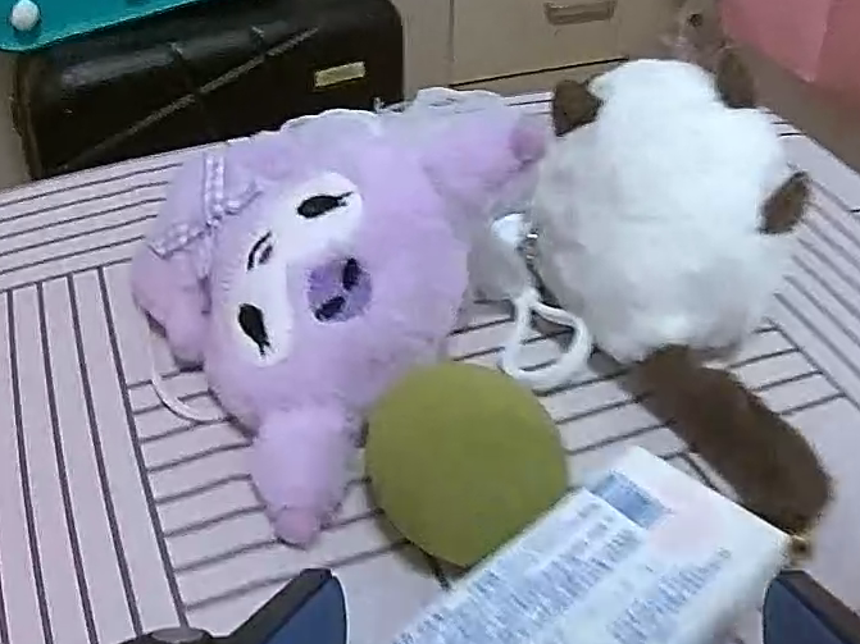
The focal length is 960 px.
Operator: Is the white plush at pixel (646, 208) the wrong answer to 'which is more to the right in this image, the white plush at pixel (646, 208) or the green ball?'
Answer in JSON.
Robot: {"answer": "no"}
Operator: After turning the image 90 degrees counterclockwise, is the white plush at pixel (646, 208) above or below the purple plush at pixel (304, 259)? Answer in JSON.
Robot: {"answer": "above"}
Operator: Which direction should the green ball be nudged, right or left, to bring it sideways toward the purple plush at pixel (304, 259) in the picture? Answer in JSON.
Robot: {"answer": "left"}
